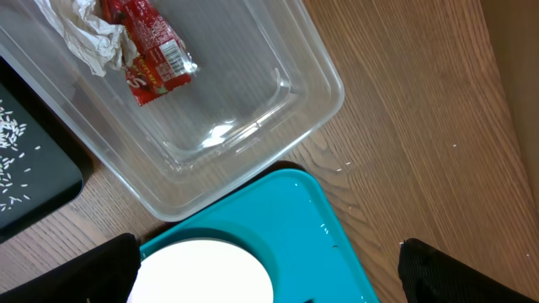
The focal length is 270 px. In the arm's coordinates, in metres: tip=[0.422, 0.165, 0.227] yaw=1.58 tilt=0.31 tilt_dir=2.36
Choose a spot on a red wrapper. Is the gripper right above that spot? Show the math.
Red wrapper: at (160, 71)
Going straight down, the gripper lands at: (225, 134)
Error right in the image ≈ -0.062 m
Error up in the image ≈ 0.067 m
Image right, in the arm's axes = (cos(yaw), sin(yaw)) = (cos(1.58), sin(1.58)) = (-0.009, 1.000)
Image up, in the arm's axes = (-sin(yaw), cos(yaw)) = (-1.000, -0.009)
Move = error right × image right + error up × image up = -0.062 × (-0.009, 1.000) + 0.067 × (-1.000, -0.009) = (-0.066, -0.063) m
New position = tip + move = (0.422, 0.165) + (-0.066, -0.063) = (0.356, 0.102) m
Length of the move = √((-0.066)² + (-0.063)²) = 0.091 m
Lined up (within 0.02 m)? 0.091 ≥ 0.02, so no
